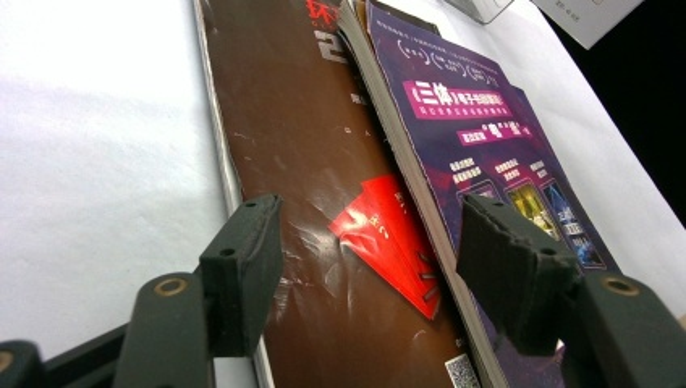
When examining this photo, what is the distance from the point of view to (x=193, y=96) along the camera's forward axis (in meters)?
0.145

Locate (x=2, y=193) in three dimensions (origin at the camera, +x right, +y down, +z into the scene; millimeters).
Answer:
(-95, 0, 97)

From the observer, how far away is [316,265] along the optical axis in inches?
5.33

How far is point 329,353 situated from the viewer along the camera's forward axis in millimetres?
122

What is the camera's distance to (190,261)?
116mm

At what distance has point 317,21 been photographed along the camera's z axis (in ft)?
0.696

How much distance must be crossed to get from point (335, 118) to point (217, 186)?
0.243ft

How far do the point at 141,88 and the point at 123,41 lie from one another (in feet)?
0.076

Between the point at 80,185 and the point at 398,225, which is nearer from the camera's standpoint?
the point at 80,185

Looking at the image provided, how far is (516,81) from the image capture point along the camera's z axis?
370 millimetres

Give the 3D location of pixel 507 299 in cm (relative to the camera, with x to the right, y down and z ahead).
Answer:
(3.8, 2.5, 8.1)

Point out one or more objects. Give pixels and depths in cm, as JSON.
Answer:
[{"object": "brown magazine", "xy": [324, 201], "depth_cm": 15.2}]

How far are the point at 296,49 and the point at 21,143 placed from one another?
127 millimetres

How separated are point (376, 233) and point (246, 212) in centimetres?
8.5

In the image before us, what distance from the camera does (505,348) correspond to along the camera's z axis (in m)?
0.147

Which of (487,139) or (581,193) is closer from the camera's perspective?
(487,139)

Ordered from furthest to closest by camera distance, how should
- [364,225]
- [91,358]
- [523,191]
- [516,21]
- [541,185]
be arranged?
[516,21]
[541,185]
[523,191]
[364,225]
[91,358]

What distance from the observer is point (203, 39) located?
0.155 metres
